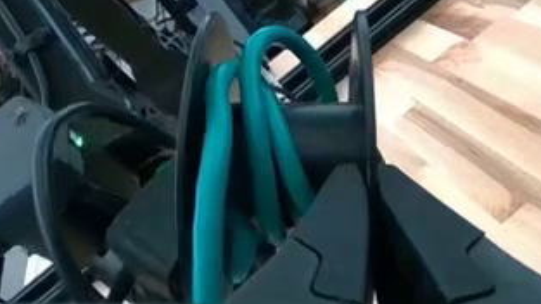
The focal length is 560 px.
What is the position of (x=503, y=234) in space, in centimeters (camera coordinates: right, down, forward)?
(16.3, 5.7, 38.7)

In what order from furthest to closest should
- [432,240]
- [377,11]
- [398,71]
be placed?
[377,11] → [398,71] → [432,240]

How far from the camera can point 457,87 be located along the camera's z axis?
527mm

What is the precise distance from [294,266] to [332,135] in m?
0.051

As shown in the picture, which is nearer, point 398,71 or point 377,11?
point 398,71

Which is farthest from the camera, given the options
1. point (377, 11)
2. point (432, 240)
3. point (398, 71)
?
point (377, 11)

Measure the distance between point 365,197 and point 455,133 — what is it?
423mm

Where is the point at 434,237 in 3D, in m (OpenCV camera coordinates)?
(0.022, 0.011, 0.074)

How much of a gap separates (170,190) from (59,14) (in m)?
0.198

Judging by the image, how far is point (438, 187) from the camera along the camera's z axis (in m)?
0.457

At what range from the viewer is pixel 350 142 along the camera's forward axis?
0.114 meters

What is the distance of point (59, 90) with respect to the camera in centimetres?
35.4

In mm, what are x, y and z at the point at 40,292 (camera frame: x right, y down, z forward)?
(-273, 166, 714)

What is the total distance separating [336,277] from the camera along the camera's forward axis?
0.215 feet

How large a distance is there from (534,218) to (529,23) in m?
0.237

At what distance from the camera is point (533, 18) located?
528 millimetres

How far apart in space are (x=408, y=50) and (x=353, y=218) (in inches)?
22.75

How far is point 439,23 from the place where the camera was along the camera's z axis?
2.051ft

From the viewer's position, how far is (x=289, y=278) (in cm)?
6.5

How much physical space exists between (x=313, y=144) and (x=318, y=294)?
0.184ft

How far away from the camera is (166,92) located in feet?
1.856
